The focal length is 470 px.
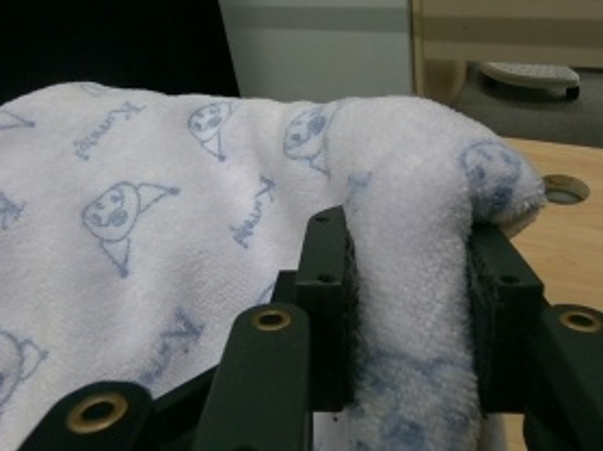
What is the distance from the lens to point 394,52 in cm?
143.6

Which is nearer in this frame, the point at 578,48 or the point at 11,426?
the point at 11,426

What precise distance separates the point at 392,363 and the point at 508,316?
2.1 centimetres

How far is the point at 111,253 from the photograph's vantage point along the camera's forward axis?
118 millimetres

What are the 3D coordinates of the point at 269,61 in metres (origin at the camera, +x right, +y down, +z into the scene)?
(-0.108, -0.569, 1.636)

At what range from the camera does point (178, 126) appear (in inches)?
6.19

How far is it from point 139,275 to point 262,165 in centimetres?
4.5

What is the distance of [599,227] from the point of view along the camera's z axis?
0.36 metres

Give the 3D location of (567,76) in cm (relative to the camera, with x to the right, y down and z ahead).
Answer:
(99.1, -55.7, 163.3)

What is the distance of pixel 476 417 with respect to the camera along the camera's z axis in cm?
7.8

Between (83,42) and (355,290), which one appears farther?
(83,42)

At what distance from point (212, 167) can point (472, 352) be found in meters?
0.09

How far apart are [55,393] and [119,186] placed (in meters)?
0.06

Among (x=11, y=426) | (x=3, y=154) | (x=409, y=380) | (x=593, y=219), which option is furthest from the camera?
(x=593, y=219)

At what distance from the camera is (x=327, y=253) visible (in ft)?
0.27

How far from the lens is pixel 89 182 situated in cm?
13.9

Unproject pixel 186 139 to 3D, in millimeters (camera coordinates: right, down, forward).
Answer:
(-35, -27, 151)

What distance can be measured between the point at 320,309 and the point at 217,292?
36 mm

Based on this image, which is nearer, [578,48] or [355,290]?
[355,290]

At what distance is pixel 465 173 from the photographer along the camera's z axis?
0.279 feet

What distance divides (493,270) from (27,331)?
9.5 cm

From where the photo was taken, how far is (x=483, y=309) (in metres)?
0.08

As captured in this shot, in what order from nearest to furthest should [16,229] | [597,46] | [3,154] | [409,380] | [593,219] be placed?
1. [409,380]
2. [16,229]
3. [3,154]
4. [593,219]
5. [597,46]
